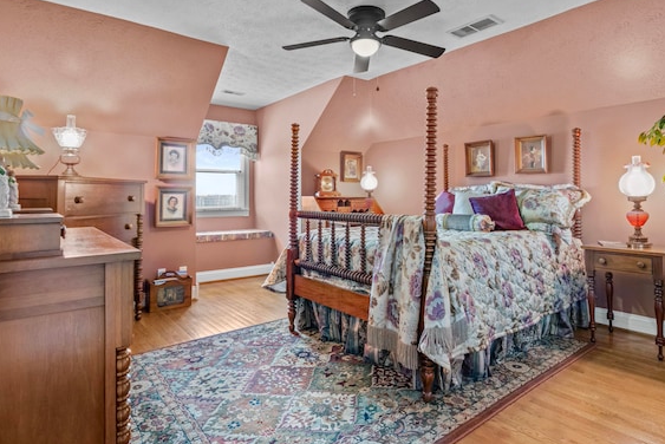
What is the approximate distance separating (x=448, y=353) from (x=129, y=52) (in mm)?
3428

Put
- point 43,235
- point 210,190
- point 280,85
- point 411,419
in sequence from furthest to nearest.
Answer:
point 210,190 > point 280,85 > point 411,419 > point 43,235

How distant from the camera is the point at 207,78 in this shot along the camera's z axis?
391 centimetres

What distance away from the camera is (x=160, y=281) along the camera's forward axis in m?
4.04

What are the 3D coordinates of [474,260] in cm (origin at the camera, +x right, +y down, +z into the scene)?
(87, 23, 234)

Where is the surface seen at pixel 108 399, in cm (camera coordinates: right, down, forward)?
(-69, 55, 124)

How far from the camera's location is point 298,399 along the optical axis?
2.19m

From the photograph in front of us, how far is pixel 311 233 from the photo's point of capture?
3.27 meters

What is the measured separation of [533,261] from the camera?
9.06ft

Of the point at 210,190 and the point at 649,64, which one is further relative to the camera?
the point at 210,190

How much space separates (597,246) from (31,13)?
4.55 m

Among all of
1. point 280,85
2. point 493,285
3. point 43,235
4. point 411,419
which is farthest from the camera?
point 280,85

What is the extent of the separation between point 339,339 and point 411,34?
2664 millimetres

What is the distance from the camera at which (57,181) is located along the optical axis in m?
3.13

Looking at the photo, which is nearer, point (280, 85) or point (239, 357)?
point (239, 357)

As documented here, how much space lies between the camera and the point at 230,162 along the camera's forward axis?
591cm

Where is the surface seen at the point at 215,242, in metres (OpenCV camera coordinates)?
(-1.57, 0.28, 5.34)

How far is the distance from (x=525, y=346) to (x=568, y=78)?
2.27 m

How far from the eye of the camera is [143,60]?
348cm

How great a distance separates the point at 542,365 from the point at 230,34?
3.52 meters

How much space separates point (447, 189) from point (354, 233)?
181 cm

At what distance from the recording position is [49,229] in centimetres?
117

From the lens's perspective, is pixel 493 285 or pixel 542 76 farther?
pixel 542 76
